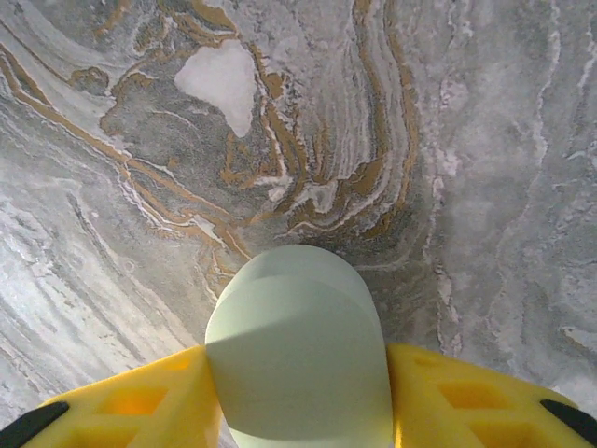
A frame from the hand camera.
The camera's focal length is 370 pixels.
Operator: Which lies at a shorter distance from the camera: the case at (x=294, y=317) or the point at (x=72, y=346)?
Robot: case at (x=294, y=317)
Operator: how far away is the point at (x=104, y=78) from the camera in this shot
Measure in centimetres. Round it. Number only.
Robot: 9
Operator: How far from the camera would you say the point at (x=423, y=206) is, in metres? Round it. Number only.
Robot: 0.09
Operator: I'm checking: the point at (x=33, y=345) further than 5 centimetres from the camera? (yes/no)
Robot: Yes
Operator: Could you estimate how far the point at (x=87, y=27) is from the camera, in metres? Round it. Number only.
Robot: 0.09
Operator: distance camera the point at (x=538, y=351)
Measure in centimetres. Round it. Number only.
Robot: 10
